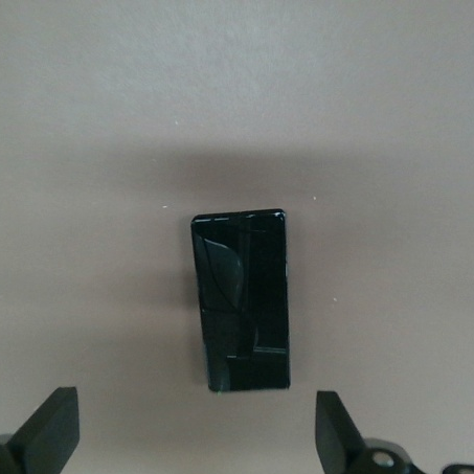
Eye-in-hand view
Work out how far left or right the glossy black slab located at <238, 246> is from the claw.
Right 20 millimeters.
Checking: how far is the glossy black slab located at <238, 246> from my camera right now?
308 millimeters.
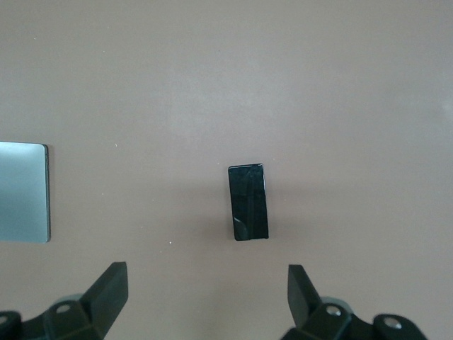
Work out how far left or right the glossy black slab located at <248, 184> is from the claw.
Right 54 millimeters.
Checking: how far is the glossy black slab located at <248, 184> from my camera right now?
555 millimeters.
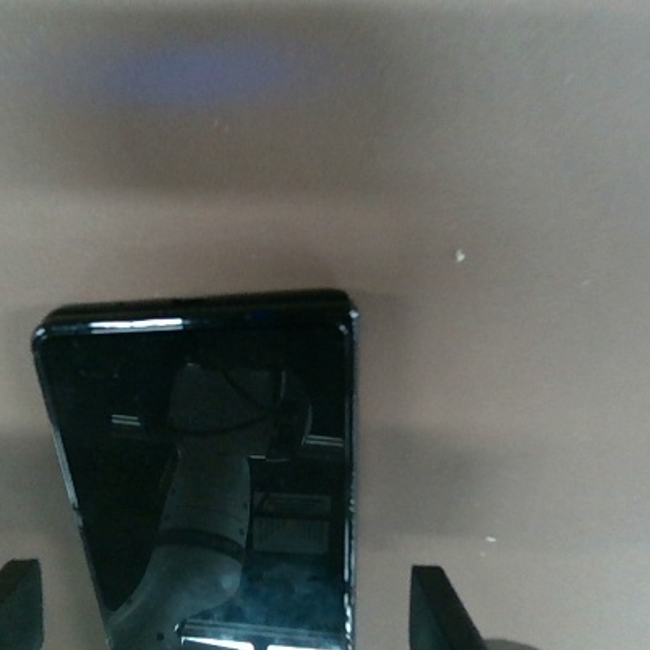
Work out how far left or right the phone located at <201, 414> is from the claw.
Left 6 millimeters.
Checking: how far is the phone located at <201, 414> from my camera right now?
144 millimeters.
